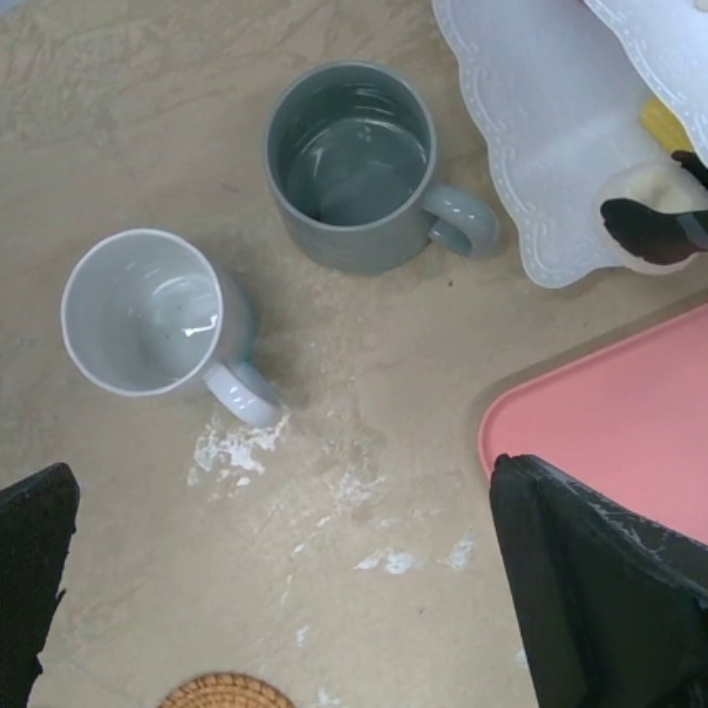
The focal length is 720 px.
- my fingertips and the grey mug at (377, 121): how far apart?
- 0.305 metres.
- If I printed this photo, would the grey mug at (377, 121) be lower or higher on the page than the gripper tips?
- Higher.
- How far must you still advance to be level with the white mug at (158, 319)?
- 0.236 metres.
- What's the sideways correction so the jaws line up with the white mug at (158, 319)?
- Left by 0.101 metres.
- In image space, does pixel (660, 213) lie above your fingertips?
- Yes.
